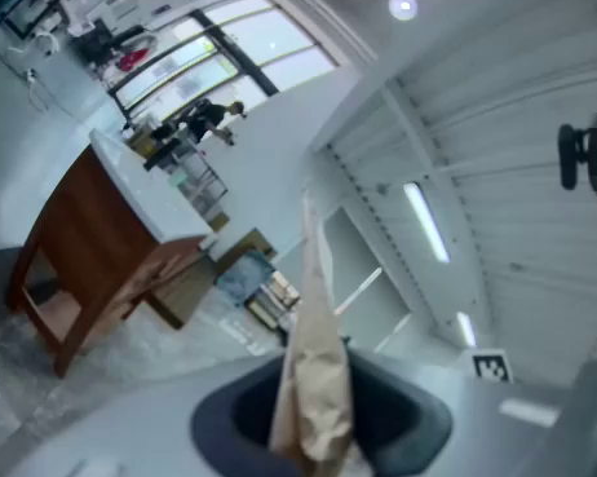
Question: For this image, determine the depth of pixel column 334, row 158. I need it in feet.
Answer: The depth is 11.2 feet.

Question: 3 feet: is pixel column 390, row 169 farther than that from the camera?
Answer: Yep

Question: Distance of pixel column 483, row 250 from camera < 3 feet?
Answer: Nope

Question: distance camera pixel column 252, row 93
I need it in feet.
Answer: Maybe 11.0 feet.

Question: Could you check which is nearer to the camera, pixel column 472, row 204 or pixel column 402, row 283?
Answer: Pixel column 472, row 204 is closer to the camera.

Question: How far away does pixel column 331, row 71 sit from the point where this was shot? I need it in feet.
Answer: Somewhere near 11.0 feet.

Question: If you stretched a string from pixel column 483, row 250 straight to pixel column 331, row 71, how long would it be? I need it in feet.
Answer: The distance is about 14.0 feet.

Question: distance from pixel column 402, row 283 to pixel column 334, row 158? I need it in feet.
Answer: 10.2 feet

